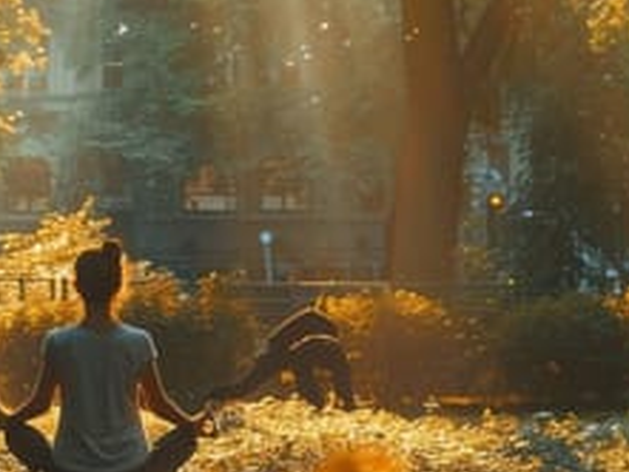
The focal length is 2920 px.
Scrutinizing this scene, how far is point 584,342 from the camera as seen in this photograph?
28529 millimetres

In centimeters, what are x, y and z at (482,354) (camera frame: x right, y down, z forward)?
(163, 115, 2868)

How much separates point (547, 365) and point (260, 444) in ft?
28.9

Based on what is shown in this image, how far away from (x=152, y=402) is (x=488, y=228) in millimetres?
47072

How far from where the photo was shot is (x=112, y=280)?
16.7 meters

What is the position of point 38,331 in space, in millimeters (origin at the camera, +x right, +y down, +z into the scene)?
(-3032, 1048, 32047)

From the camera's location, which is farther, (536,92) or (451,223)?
(536,92)

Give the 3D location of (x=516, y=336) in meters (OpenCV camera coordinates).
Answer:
(1.95, 0.98, 28.42)

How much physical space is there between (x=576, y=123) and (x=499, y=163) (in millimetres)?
7228

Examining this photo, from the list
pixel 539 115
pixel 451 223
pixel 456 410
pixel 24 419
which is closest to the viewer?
pixel 24 419

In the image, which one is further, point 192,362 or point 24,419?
point 192,362

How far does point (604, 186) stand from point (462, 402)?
28.7m

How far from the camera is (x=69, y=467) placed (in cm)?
1652

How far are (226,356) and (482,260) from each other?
22093 mm

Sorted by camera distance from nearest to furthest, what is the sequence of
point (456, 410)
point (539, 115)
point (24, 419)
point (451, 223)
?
point (24, 419) → point (456, 410) → point (451, 223) → point (539, 115)

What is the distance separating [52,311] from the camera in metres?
32.0

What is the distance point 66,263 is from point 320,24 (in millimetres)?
26621

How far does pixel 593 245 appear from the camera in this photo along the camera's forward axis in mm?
57561

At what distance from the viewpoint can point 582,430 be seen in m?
22.2

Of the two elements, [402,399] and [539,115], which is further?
[539,115]

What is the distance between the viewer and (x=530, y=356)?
28429 millimetres

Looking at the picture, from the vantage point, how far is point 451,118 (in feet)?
109

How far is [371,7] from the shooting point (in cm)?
6542
